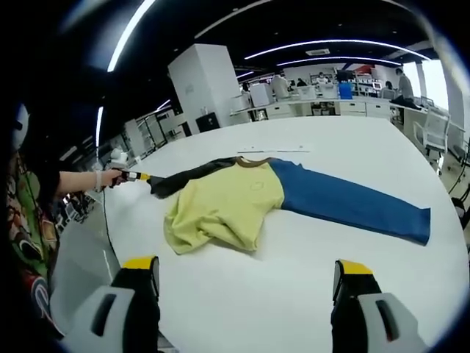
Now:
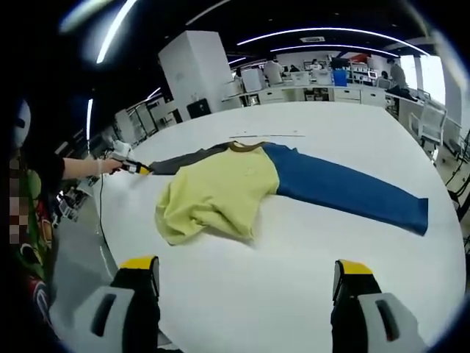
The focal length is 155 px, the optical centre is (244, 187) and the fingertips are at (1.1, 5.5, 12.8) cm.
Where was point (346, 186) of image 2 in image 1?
[350, 200]
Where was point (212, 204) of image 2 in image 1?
[219, 216]
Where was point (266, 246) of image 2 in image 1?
[269, 258]
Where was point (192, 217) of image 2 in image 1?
[199, 228]
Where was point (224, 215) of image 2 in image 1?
[229, 228]
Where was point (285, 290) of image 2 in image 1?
[286, 300]
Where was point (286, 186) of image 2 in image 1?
[291, 201]
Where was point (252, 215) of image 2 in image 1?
[257, 228]
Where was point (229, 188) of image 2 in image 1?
[235, 202]
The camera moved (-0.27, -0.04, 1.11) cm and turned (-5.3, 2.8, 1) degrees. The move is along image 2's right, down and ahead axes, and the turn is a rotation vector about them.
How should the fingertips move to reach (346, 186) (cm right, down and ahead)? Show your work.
In image 1: (350, 200)
Lens distortion: too large to triangulate
Estimated depth ≈ 23.5 cm
Right of the camera ≈ 18.5 cm
Down from the camera ≈ -0.1 cm
Offset = (right, down, depth) − fingertips = (18.5, -0.1, 23.5) − (1.1, 5.5, 12.8) = (17.4, -5.6, 10.7) cm
Would closing now pinch that exact spot? no
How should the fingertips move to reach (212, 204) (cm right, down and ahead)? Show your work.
In image 1: (219, 216)
Lens distortion: small
Corrected for the turn = (219, 216) rotated by (5.3, -2.8, -1) degrees = (212, 202)
Shift in y = 202 − 204 = -2 px, too small to triangulate
Estimated depth ≈ 25.3 cm
Right of the camera = (x − centre x) × depth ÷ focal length = (212 − 244) × 25.3 ÷ 155 = -5.2 cm
Down from the camera = (y − centre y) × depth ÷ focal length = (204 − 187) × 25.3 ÷ 155 = 2.8 cm
Offset = (right, down, depth) − fingertips = (-5.2, 2.8, 25.3) − (1.1, 5.5, 12.8) = (-6.3, -2.7, 12.5) cm
Would closing now pinch that exact spot? no
